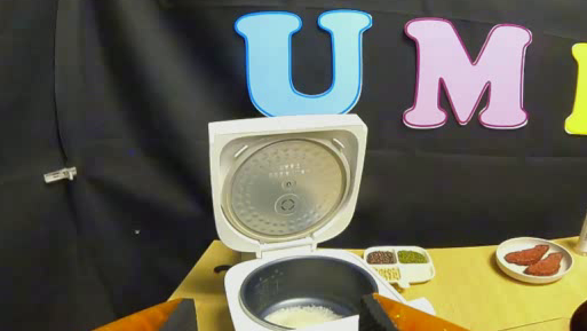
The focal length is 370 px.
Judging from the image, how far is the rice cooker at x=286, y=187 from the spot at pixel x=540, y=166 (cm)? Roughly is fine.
77 cm or so.
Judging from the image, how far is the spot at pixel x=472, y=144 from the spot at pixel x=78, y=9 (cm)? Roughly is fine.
111 cm or so.
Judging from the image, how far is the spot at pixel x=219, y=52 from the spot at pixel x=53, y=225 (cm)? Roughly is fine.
68 cm or so.
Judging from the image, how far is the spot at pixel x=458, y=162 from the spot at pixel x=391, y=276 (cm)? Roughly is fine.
37 cm or so.
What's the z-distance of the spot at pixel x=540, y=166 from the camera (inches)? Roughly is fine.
34 in, roughly.
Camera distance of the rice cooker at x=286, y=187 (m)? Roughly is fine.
Approximately 0.55 m.
